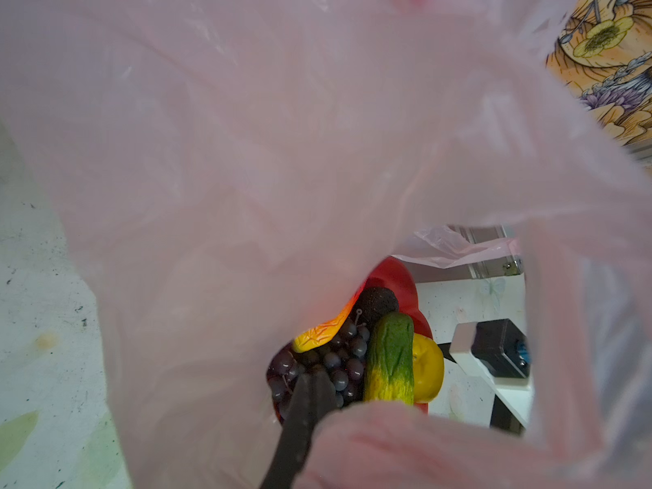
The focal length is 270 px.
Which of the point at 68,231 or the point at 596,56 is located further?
the point at 596,56

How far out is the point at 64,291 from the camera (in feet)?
0.67

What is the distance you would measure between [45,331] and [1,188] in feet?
0.34

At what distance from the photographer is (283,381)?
0.816 feet

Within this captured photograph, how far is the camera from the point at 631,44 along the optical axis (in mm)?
452

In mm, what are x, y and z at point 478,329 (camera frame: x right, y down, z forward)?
(127, 66, 235)

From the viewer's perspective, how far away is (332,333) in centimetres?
26.9

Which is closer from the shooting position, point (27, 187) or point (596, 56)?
point (27, 187)

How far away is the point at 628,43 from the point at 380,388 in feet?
2.10

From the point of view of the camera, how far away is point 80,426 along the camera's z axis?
19.7 centimetres

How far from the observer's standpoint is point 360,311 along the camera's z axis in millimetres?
321

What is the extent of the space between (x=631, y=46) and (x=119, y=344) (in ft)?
2.60

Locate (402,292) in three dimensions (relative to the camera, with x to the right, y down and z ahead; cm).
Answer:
(9.9, 5.8, 36.3)

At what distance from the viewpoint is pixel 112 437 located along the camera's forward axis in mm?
206

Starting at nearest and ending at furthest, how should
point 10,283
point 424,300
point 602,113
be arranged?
1. point 10,283
2. point 424,300
3. point 602,113

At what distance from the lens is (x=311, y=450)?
0.211 ft

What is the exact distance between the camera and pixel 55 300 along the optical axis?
0.656ft

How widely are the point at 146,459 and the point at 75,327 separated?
4.21 inches

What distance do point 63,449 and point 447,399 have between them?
45.1 centimetres

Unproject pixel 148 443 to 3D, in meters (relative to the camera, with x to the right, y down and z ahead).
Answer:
(-0.134, 0.140, 0.205)

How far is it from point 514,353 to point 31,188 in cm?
37.9

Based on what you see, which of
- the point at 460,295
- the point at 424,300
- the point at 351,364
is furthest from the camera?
the point at 460,295

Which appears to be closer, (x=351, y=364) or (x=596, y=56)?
(x=351, y=364)
